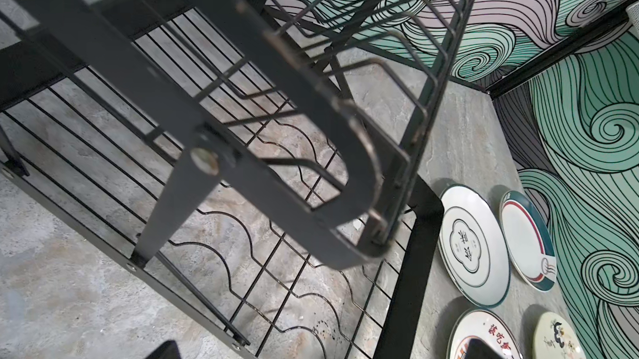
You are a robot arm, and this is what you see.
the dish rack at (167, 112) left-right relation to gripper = left
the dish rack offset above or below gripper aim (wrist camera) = up by 7.1 centimeters
